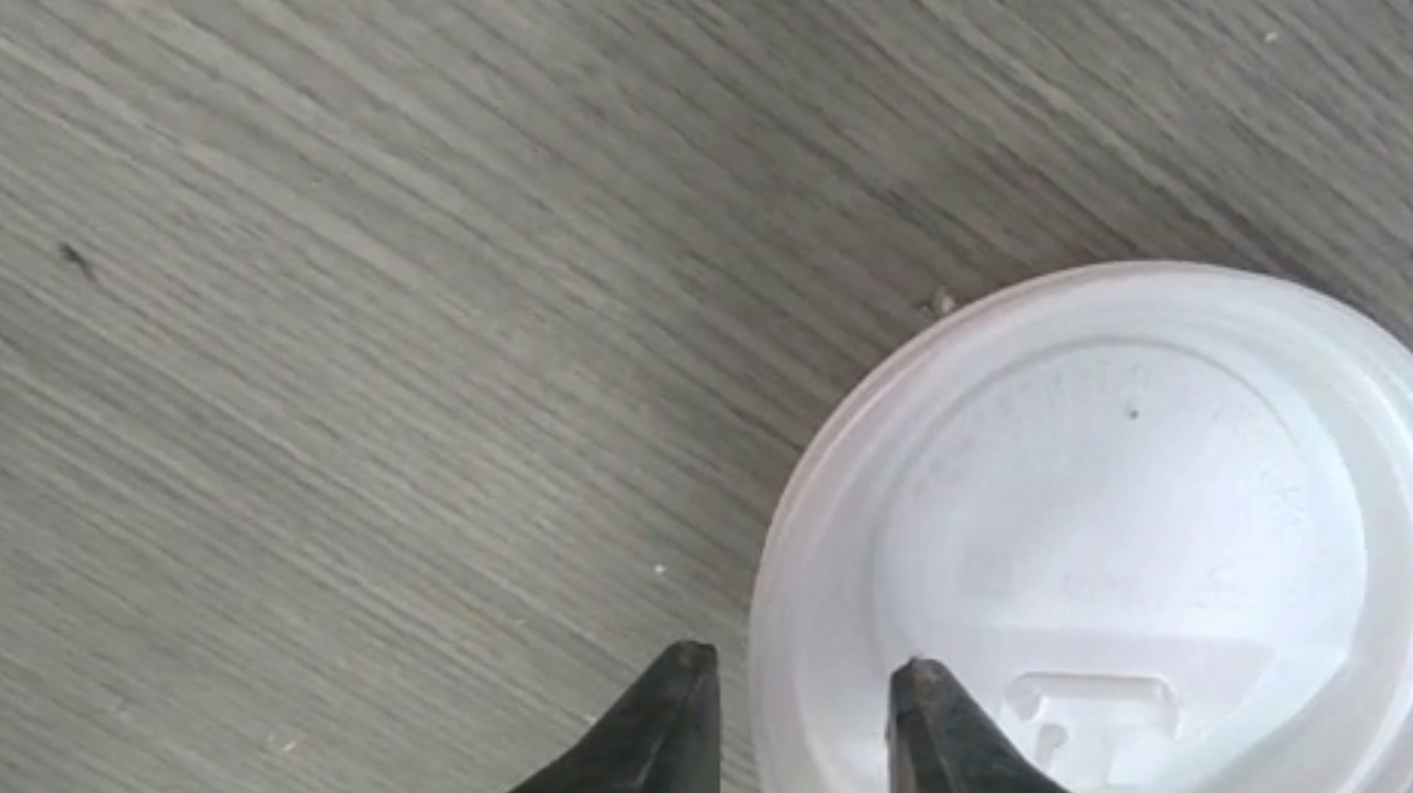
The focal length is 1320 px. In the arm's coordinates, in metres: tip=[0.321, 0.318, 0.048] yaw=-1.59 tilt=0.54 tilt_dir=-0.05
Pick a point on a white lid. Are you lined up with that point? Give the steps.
White lid: pixel (1134, 518)
Going straight down, the gripper lands at: (798, 602)
Offset right in the image ≈ 0.043 m
Offset up in the image ≈ 0.011 m
Image right, in the arm's axes = (cos(yaw), sin(yaw)) = (cos(-1.59), sin(-1.59)) = (-0.019, -1.000)
Image up, in the arm's axes = (-sin(yaw), cos(yaw)) = (1.000, -0.019)
Move = offset right · image right + offset up · image up = 0.043 · (-0.019, -1.000) + 0.011 · (1.000, -0.019) = (0.010, -0.043) m
Goal = tip + move = (0.321, 0.318) + (0.010, -0.043) = (0.331, 0.275) m
Distance to move = √(0.010² + (-0.043)²) = 0.044 m
Lined up (within 0.02 m)? 0.044 ≥ 0.02, so no
